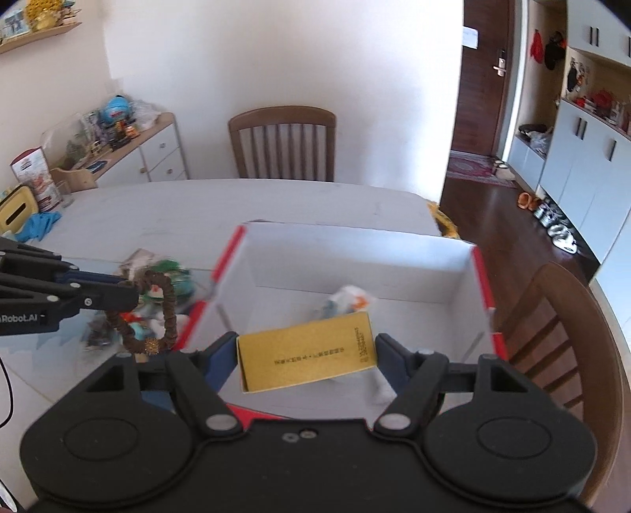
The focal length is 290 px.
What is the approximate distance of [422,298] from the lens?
37.2 cm

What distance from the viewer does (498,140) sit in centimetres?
235.3

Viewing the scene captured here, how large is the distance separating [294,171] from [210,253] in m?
0.902

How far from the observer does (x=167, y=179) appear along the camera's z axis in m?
1.215

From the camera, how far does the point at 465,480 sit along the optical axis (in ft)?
0.118

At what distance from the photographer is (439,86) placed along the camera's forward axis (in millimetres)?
955

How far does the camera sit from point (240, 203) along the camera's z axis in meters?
0.587

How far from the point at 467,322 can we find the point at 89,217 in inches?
33.97

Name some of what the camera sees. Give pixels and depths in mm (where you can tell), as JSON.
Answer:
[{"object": "bracelet", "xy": [158, 312]}, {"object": "sideboard", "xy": [130, 154], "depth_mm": 930}, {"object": "yellow carton", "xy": [308, 351], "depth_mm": 129}, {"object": "red box", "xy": [483, 276], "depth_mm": 268}]

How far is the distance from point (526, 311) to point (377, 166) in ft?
3.249

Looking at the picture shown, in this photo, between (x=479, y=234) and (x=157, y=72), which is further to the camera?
(x=479, y=234)

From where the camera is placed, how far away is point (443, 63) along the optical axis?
88.0 cm

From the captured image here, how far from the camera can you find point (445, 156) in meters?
1.180

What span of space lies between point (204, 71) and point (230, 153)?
43.6 cm

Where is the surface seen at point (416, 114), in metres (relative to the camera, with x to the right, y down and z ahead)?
(0.456, -0.662, 1.067)

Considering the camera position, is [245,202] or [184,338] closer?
[184,338]

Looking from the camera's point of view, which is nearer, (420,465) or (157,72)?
(420,465)

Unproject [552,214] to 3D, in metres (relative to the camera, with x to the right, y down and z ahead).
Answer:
(1.869, -0.427, 1.652)
